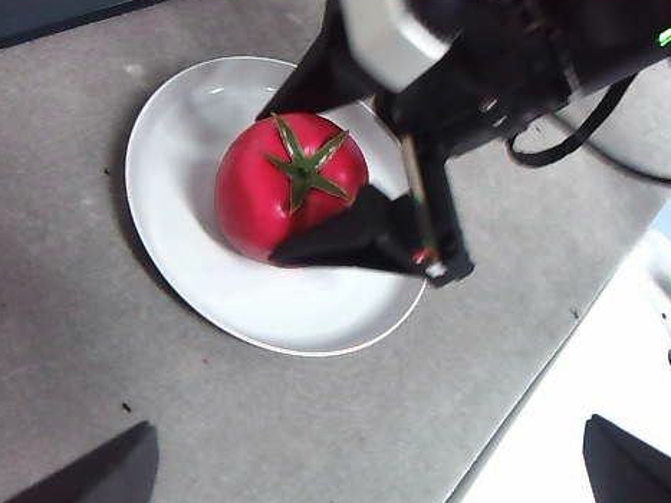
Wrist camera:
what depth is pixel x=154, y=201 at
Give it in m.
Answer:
0.347 m
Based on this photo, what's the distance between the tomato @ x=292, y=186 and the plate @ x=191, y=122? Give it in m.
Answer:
0.088 m
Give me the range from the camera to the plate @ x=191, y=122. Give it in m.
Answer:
0.379 m
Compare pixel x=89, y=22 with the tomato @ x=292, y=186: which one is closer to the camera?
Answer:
the tomato @ x=292, y=186
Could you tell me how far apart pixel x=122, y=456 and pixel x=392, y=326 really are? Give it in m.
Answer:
0.276 m
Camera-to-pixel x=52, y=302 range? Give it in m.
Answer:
0.312 m
